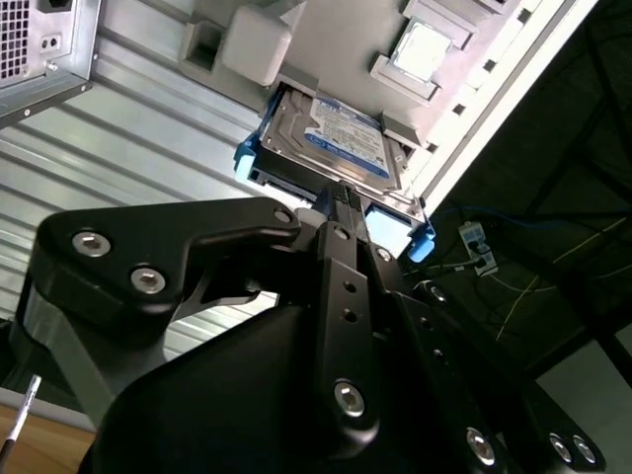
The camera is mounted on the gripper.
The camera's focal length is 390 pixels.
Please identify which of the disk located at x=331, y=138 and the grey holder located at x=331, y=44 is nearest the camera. disk
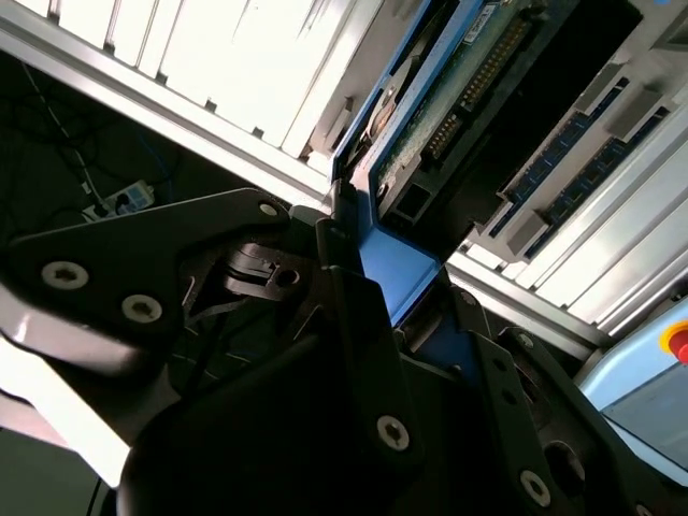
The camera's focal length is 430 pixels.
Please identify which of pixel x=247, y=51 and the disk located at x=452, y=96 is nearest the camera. disk located at x=452, y=96
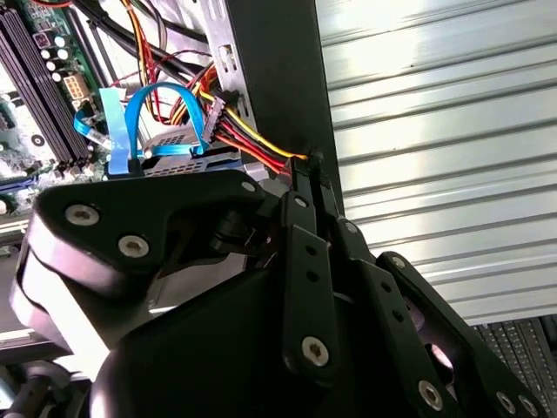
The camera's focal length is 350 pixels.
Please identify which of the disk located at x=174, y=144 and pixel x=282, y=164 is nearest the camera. pixel x=282, y=164
